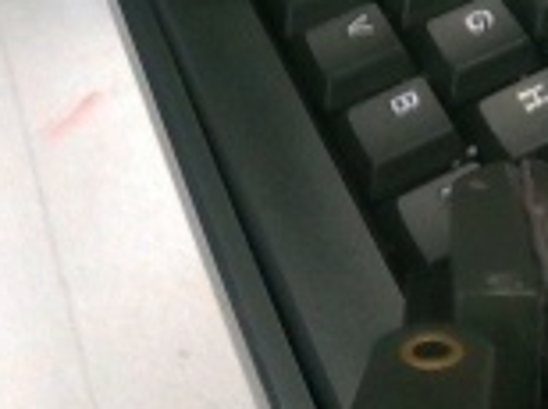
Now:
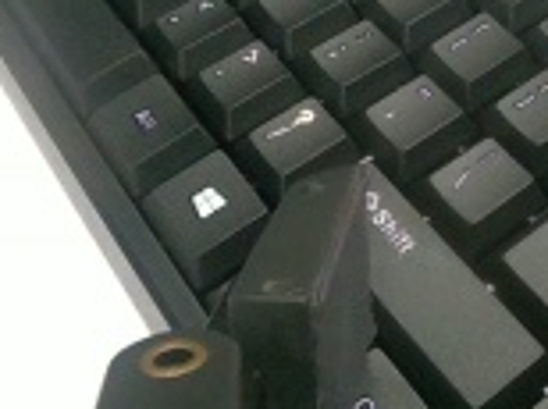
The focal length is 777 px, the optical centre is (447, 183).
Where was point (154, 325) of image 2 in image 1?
out of view
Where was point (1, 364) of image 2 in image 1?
out of view
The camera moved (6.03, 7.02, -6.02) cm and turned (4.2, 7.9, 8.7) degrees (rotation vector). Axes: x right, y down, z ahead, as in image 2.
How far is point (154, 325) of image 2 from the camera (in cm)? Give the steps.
Same point in image 1: out of view, so can't triangulate
Depth by eye: about 13.9 cm
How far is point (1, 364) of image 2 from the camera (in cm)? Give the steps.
Same point in image 1: out of view, so can't triangulate
Depth by eye: about 13.7 cm
